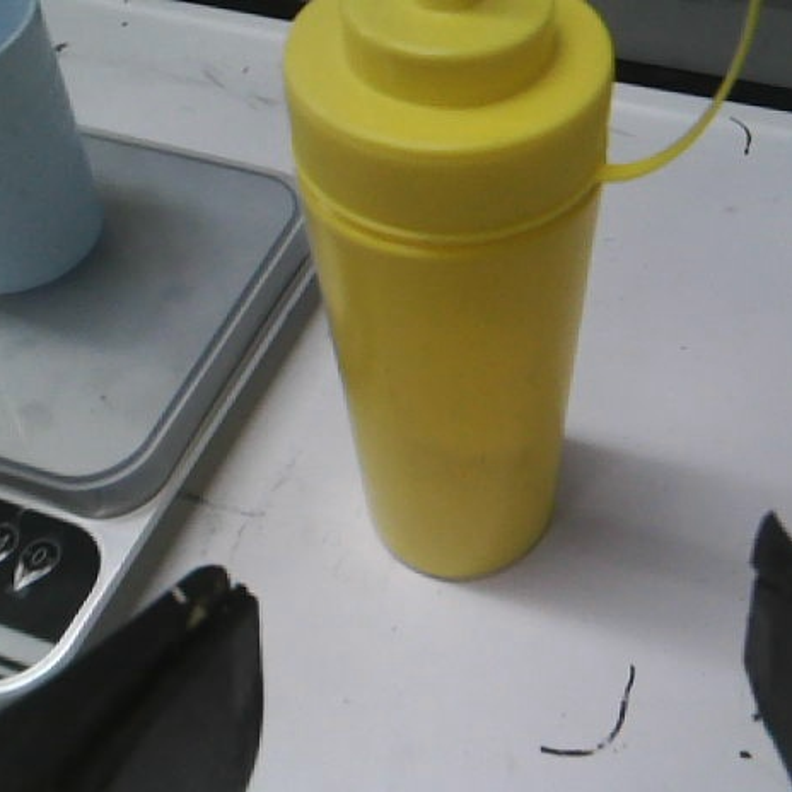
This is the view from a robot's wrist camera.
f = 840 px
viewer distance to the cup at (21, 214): 26.1 centimetres
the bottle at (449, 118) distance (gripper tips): 8.3 centimetres
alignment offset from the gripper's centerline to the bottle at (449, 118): Left 0.9 centimetres, up 6.4 centimetres
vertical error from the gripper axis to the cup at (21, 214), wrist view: Up 3.0 centimetres
